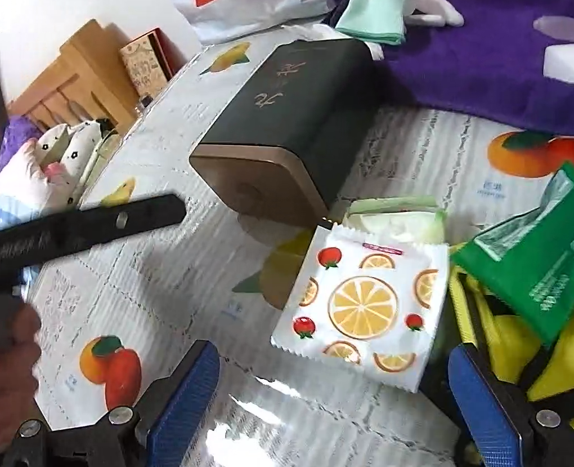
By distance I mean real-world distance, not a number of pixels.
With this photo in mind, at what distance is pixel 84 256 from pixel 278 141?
25.9 centimetres

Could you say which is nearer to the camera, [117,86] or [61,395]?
[61,395]

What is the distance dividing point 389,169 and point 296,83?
3.22 inches

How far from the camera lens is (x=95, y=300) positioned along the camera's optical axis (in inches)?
10.70

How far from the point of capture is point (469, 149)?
0.648ft

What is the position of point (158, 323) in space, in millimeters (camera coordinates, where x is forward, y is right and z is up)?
(227, -92, -61)

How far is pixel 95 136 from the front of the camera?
3.443 ft

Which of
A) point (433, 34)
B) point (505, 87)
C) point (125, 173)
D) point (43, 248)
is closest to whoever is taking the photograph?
point (43, 248)

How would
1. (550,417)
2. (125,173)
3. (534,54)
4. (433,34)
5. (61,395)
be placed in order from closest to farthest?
1. (550,417)
2. (534,54)
3. (61,395)
4. (433,34)
5. (125,173)

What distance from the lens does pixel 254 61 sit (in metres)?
0.382

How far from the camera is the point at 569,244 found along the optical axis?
12.1cm

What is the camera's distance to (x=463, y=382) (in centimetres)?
8.9

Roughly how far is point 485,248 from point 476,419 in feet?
0.241

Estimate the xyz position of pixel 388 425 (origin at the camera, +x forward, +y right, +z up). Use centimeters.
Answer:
(13.7, 4.5, -8.9)

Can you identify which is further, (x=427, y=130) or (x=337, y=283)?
(x=427, y=130)

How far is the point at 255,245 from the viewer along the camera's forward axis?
22.7cm

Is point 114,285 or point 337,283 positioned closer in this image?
point 337,283

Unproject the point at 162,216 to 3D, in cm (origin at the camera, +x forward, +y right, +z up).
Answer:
(16.9, -6.4, 0.9)

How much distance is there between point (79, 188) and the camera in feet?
3.300

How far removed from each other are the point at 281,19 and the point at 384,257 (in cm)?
38.6

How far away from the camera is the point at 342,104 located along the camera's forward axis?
0.197m

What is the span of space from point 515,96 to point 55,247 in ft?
0.854

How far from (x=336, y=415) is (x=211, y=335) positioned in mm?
91
